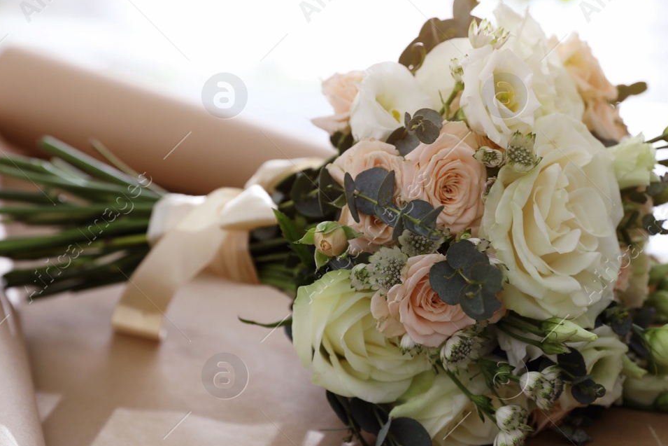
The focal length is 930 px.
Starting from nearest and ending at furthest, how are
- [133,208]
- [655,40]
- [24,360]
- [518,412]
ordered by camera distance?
1. [518,412]
2. [24,360]
3. [133,208]
4. [655,40]

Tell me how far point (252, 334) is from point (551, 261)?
380 millimetres

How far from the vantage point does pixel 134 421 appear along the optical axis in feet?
2.59

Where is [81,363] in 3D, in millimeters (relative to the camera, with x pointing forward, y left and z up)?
(894, 241, -134)

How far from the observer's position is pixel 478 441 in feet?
2.29

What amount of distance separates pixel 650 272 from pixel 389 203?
0.87 ft

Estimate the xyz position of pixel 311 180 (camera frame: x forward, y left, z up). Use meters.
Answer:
(0.82, 0.02, 0.04)

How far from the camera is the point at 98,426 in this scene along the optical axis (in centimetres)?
78

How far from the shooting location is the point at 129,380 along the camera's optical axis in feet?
2.83

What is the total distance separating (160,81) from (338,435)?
1984mm

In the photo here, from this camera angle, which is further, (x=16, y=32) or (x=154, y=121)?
(x=16, y=32)

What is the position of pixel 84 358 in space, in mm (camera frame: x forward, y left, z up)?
(904, 240, -130)

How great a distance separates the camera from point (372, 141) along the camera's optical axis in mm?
700

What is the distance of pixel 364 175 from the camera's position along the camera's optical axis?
676mm

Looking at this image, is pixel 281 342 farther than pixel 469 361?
Yes

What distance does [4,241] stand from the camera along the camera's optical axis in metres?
1.00

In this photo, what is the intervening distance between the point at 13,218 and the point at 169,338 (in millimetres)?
256

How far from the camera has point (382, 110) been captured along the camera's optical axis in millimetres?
703

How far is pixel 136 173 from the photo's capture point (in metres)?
1.25

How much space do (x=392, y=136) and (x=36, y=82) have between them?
30.7 inches

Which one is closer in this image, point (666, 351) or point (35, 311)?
point (666, 351)

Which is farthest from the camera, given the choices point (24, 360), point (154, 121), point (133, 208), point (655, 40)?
point (655, 40)

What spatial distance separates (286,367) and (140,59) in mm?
2204
